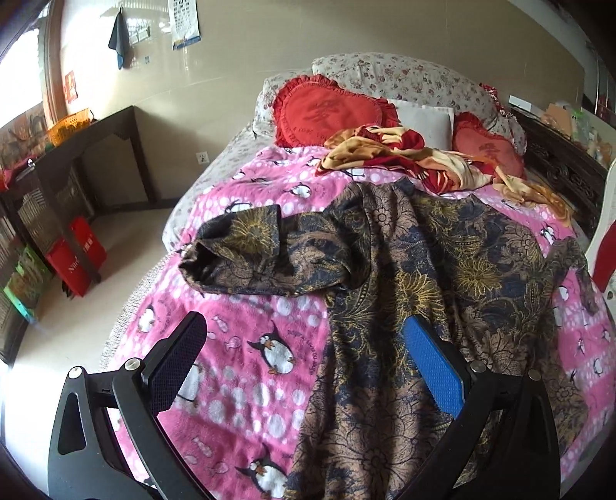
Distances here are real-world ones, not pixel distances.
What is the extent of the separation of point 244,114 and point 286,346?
4.248ft

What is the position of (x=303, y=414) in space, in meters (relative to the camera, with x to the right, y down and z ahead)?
(-0.001, 0.160, 0.193)

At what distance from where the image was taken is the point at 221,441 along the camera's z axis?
0.161 meters

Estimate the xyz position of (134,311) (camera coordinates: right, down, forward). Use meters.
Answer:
(-0.271, 0.095, 0.297)

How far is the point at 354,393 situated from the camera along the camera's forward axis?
192 millimetres

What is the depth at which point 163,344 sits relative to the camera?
7.7 cm

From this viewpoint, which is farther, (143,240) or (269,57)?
(143,240)

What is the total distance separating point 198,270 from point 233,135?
1.226 meters

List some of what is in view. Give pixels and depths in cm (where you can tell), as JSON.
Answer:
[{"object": "pink penguin blanket", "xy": [239, 369], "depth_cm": 21.8}, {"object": "white pillow", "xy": [424, 119], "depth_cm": 70.2}, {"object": "dark desk", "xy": [77, 154]}]

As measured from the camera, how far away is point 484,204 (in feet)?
1.129

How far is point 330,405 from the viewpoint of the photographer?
0.629 feet

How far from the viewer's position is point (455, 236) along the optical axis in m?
0.324

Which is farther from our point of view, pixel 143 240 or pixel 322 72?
pixel 143 240

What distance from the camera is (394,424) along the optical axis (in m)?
0.174

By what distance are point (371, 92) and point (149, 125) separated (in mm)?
1346

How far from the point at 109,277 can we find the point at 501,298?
5.243ft

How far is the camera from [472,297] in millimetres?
272

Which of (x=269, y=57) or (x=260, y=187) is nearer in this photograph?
(x=260, y=187)
